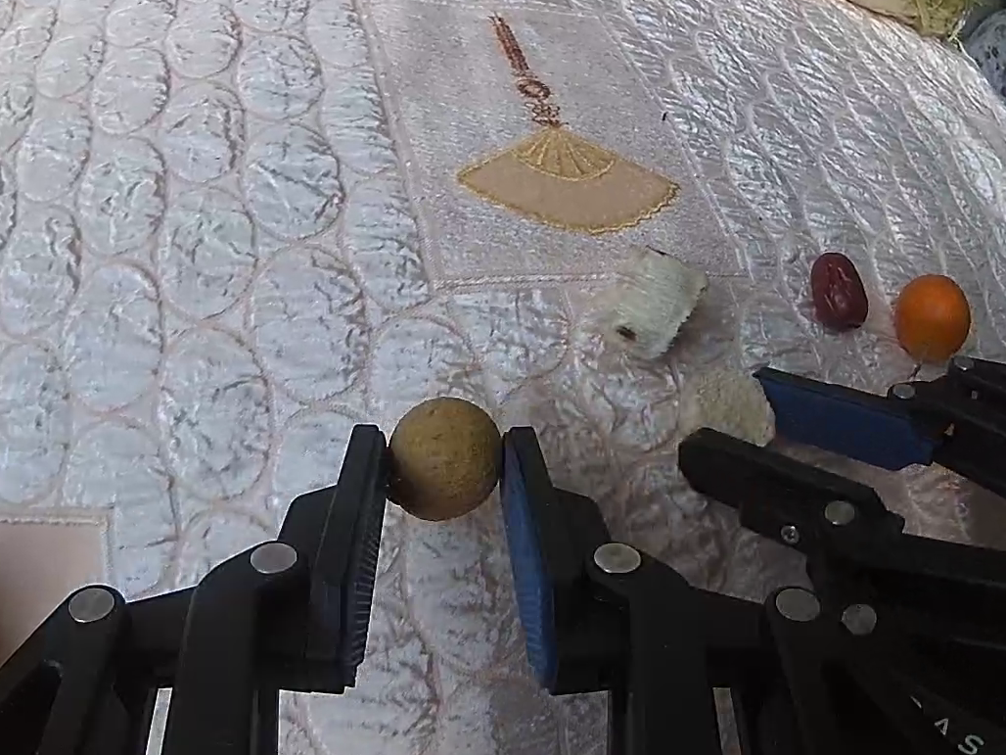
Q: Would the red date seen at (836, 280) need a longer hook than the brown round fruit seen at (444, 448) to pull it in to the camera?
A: yes
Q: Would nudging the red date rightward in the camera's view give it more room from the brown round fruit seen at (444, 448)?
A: yes
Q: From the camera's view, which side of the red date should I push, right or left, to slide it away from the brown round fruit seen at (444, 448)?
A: left
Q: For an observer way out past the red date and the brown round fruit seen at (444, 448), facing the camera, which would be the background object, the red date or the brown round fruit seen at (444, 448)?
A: the brown round fruit
